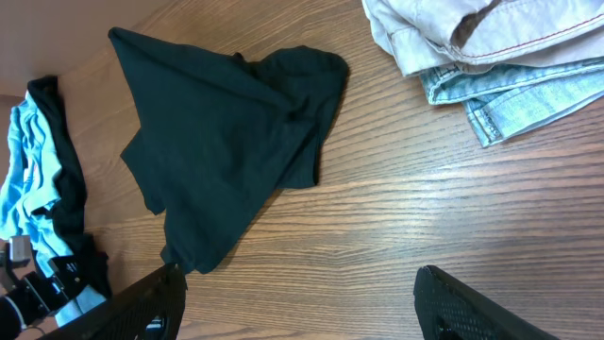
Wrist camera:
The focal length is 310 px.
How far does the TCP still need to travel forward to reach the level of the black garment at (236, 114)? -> Roughly 314 mm.
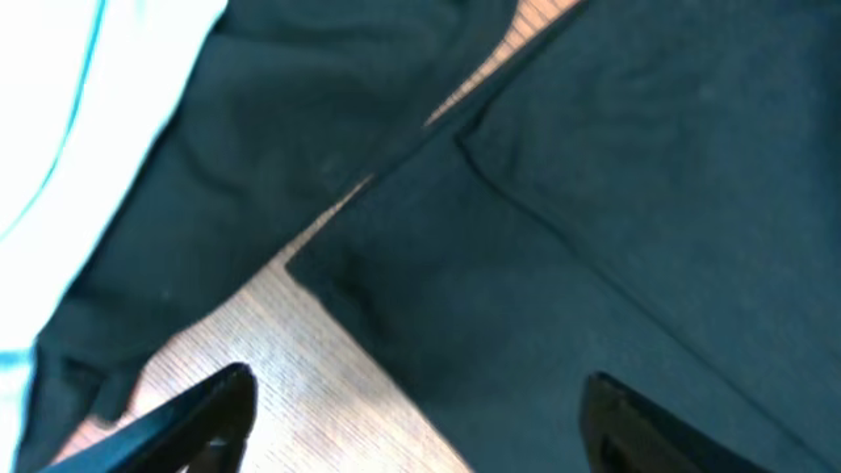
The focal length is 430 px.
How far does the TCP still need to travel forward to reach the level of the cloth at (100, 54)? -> Roughly 102 mm.
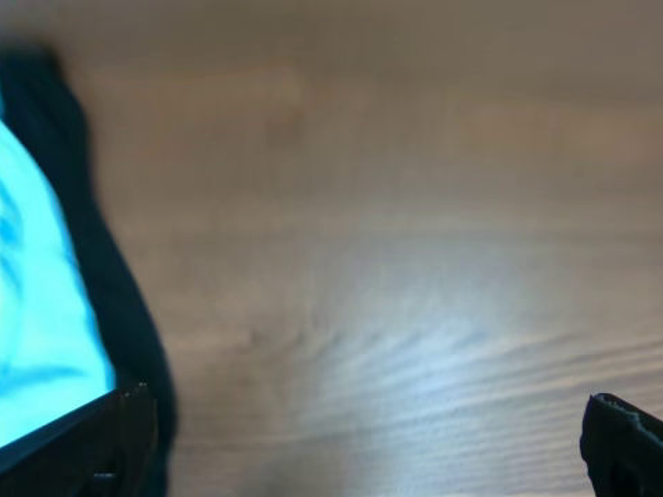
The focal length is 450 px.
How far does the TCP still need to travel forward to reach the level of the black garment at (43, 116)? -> Roughly 310 mm.
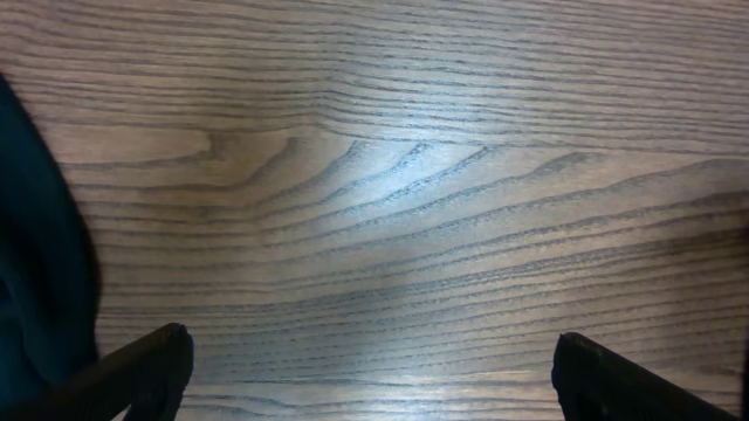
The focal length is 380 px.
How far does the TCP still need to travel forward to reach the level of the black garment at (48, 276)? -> Roughly 54 mm.
